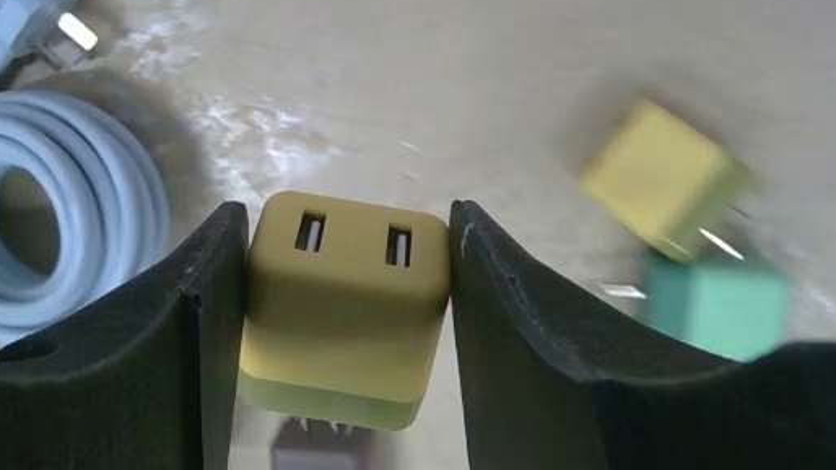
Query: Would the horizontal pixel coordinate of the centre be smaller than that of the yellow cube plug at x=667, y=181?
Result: yes
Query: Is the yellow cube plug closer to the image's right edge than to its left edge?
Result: yes
